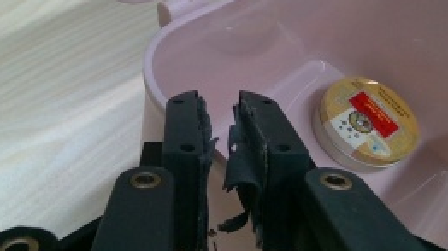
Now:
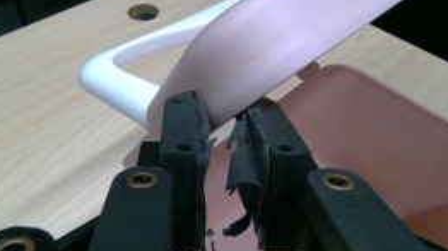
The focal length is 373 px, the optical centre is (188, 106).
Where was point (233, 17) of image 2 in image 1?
moved
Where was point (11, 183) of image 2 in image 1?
out of view
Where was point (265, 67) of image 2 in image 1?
moved
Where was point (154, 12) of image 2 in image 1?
out of view
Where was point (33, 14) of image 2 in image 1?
out of view
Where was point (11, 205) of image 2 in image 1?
out of view
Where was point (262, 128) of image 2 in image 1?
on the gripper
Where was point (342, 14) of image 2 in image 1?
out of view
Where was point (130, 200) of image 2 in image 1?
on the gripper
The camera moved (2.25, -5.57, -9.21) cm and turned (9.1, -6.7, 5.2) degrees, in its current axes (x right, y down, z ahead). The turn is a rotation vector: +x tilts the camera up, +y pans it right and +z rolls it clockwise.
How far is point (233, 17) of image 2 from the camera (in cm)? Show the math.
Match in image 1: it moved, so can't triangulate
Depth by eye ≈ 9.5 cm
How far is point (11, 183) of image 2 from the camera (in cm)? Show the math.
Match in image 1: out of view, so can't triangulate
Depth by eye ≈ 37.1 cm
